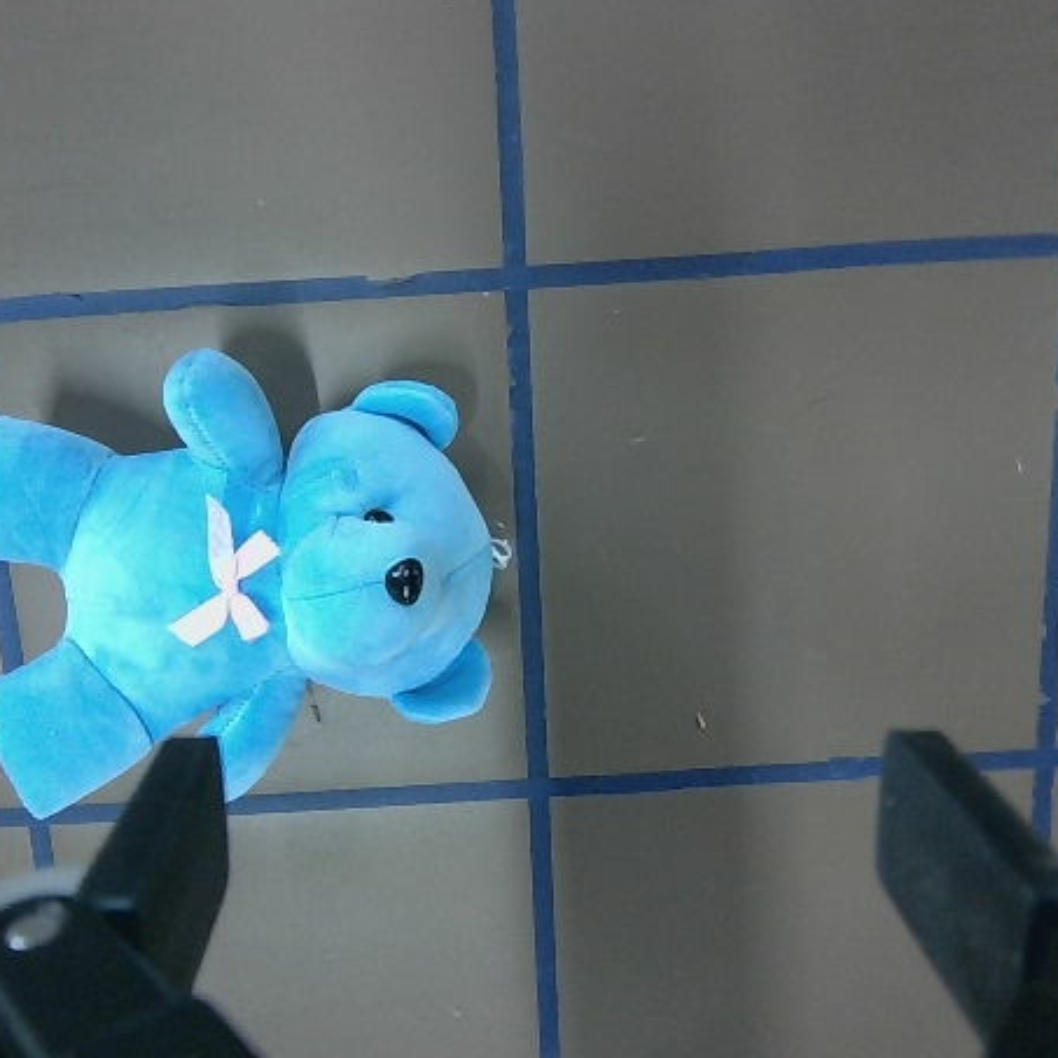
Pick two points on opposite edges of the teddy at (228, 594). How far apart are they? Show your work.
Real size ≈ 15.3 cm
Opposite edges: (161, 389), (280, 751)
Size in pixels = √((280 - 161)² + (751 - 389)²) = 381 px
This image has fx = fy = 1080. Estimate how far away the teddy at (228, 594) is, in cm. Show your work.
Distance = focal length × real size / size in pixels = 1080 × 15.3 / 381 = 43.4 cm
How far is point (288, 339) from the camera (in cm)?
46.6
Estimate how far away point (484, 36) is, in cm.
44.9
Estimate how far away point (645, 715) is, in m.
0.492
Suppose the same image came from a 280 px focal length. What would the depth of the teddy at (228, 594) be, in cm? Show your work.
Distance = focal length × real size / size in pixels = 280 × 15.3 / 381 = 11.2 cm
